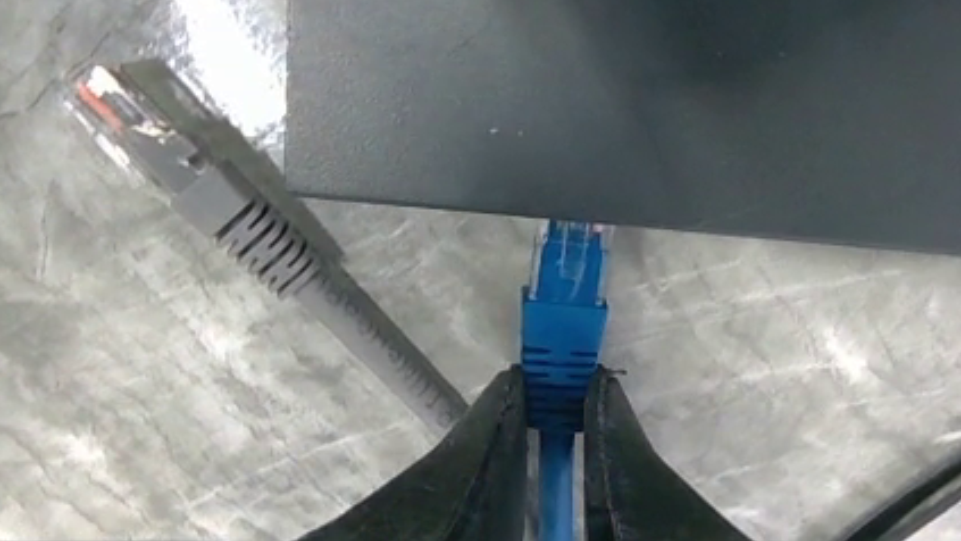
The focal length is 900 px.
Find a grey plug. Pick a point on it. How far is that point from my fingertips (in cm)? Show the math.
Where the fingertips would meet: at (555, 392), depth ≈ 14.9 cm
Grey plug: at (128, 117), depth ≈ 13.7 cm
Ahead = object depth - fingertip depth = 13.7 - 14.9 = -1.2 cm
Right of the fingertips ≈ -6.5 cm
Down from the fingertips ≈ -4.4 cm
Distance = √(ahead² + right² + down²) = √((-1.2)² + (-6.5)² + (-4.4)²) = 7.9 cm
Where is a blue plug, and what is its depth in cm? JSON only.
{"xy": [566, 298], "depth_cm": 13.5}
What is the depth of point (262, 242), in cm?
13.9
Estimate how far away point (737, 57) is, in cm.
12.0
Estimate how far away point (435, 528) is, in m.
0.082
